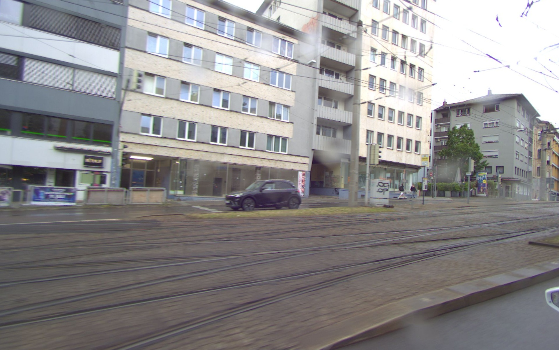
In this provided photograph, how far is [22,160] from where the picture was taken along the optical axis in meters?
16.6

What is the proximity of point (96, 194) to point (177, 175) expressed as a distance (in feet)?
23.3

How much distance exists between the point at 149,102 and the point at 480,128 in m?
56.9

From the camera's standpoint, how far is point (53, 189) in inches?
587

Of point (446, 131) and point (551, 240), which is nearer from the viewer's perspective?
point (551, 240)

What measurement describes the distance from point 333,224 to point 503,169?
182 ft

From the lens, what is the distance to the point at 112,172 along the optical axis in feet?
54.2

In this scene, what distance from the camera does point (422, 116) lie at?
33.8 metres

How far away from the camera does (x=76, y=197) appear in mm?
17875

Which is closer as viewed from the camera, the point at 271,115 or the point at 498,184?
the point at 271,115

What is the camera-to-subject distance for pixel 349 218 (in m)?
10.4

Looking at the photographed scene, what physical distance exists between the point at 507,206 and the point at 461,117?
4681 centimetres

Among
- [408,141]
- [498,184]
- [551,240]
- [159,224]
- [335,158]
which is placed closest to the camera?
[551,240]

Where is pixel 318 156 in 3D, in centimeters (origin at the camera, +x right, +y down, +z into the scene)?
(409, -221, 3166)

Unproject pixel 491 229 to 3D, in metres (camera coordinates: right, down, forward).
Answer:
(6.31, 1.50, 8.61)

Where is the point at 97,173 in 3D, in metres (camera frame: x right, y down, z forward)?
(-11.89, -0.21, 18.57)

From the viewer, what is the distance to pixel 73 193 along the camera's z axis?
50.3 feet

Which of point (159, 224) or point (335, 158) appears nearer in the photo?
point (159, 224)

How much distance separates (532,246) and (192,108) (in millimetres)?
20315

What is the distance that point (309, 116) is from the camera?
26.6 m

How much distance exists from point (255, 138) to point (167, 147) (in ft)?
22.9

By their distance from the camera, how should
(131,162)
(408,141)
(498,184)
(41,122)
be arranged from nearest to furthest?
(41,122) < (131,162) < (408,141) < (498,184)

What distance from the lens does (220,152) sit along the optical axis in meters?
22.5
